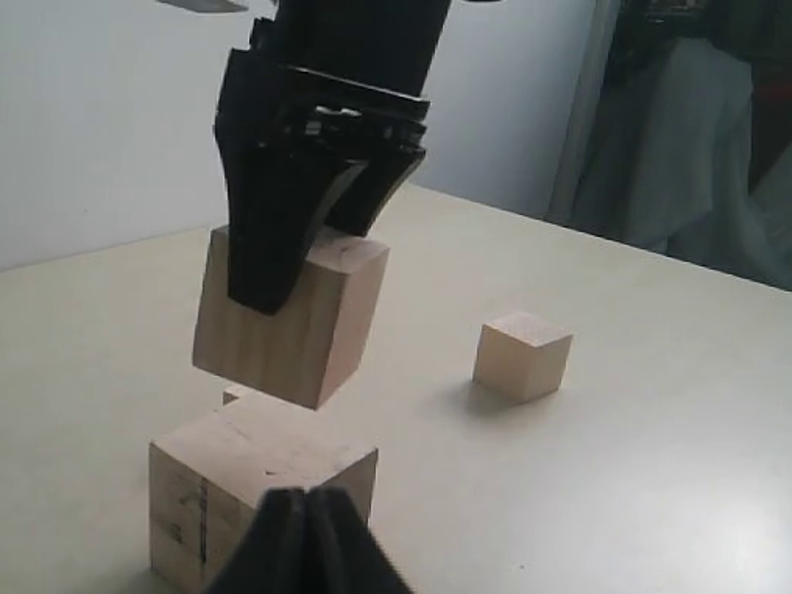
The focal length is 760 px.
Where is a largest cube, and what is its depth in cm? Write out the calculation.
Location: (253, 466)
Opposite edges: (149, 525), (343, 438)
Span in pixels = sqrt((343 - 149)**2 + (525 - 438)**2) = 213 px
True span ~ 10.8 cm
Distance = focal length * true span / span in pixels = 760 * 10.8 / 213 = 38.5 cm
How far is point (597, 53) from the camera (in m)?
1.40
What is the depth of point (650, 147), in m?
1.73
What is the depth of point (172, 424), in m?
0.53
